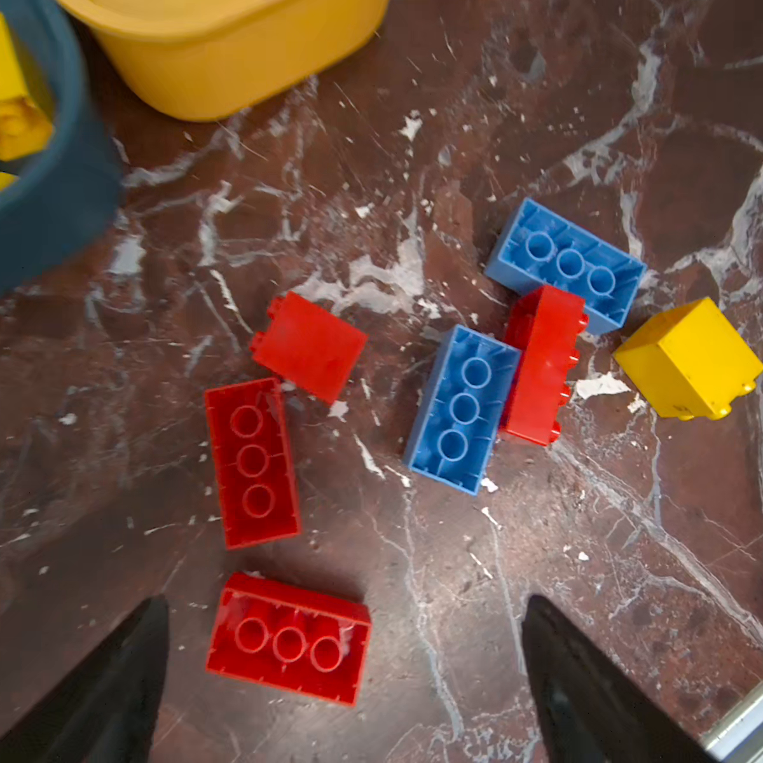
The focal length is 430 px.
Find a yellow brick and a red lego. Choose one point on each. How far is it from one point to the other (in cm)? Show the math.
Yellow brick: pixel (692, 367), depth ≈ 18.6 cm
Red lego: pixel (290, 637), depth ≈ 17.9 cm
Offset in the image plane ≈ 20.4 cm
Depth offset = 18.6 − 17.9 = 0.7 cm
Total distance = √(offset in the image plane² + depth offset²) = √(20.4² + 0.7²) = 20.4 cm
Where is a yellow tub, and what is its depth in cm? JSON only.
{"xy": [205, 56], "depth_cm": 16.6}
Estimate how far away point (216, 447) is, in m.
0.181
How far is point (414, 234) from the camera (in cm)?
21.8
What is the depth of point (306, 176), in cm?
21.8
